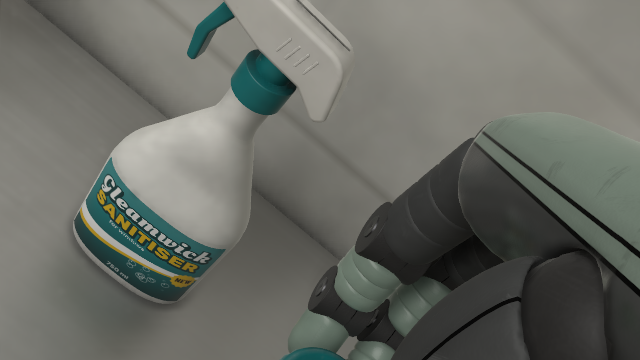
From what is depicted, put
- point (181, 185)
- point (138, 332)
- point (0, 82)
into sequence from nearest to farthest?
point (181, 185) < point (138, 332) < point (0, 82)

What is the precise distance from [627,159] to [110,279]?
1.380ft

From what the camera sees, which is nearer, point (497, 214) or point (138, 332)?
point (497, 214)

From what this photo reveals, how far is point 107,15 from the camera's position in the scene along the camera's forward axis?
535 mm

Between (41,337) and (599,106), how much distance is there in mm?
420

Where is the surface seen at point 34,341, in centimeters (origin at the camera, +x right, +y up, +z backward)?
(-19.2, -10.9, -40.0)

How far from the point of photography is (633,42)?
0.391m

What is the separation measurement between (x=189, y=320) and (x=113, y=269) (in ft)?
0.241

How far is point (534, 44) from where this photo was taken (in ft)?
1.361

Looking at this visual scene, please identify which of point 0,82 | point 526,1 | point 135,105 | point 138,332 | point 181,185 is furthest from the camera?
point 135,105

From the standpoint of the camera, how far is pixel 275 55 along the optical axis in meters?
0.308

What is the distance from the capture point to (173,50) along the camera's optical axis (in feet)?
1.741

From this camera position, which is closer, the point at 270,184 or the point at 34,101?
the point at 34,101

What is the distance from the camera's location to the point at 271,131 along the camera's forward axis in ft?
1.780

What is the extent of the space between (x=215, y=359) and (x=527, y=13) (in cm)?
34.4

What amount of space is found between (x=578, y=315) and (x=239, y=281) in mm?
454

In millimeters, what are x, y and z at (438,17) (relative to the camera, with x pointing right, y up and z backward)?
(85, 117, -428)

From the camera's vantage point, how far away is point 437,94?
0.463 metres

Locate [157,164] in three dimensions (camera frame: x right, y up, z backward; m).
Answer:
(-0.102, 0.010, -0.374)

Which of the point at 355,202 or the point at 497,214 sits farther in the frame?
the point at 355,202

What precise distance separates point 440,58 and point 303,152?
0.158 metres

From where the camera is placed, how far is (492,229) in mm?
126

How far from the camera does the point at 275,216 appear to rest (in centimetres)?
58.5
